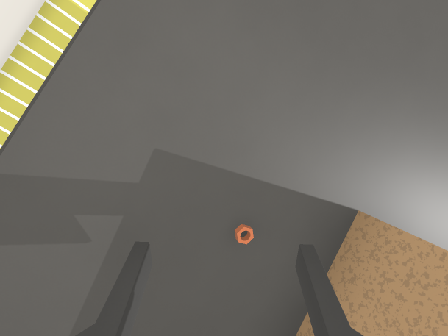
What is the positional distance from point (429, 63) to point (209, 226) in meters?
0.175

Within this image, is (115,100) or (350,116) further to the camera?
(350,116)

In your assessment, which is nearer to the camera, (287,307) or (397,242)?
(397,242)

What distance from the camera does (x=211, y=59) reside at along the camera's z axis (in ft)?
0.477

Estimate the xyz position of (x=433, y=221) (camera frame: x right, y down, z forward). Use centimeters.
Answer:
(15.5, 4.0, 20.9)

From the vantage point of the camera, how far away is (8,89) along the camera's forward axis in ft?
2.364

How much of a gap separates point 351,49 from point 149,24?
114mm

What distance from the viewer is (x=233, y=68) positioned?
0.149 m

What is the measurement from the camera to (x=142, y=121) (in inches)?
5.59

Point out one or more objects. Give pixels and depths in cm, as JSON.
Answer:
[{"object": "nut", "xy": [247, 236], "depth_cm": 16.7}, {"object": "box", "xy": [394, 286], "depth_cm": 14.7}]

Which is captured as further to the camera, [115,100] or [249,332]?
[249,332]

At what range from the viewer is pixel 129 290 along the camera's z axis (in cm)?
10.9

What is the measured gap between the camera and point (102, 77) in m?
0.134

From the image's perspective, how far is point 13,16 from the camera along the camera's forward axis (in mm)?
631

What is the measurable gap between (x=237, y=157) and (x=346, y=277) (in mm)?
102

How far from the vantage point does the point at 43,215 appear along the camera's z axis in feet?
0.452

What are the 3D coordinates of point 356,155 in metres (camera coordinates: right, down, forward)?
(0.084, -0.008, 0.180)

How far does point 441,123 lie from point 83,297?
0.249 metres
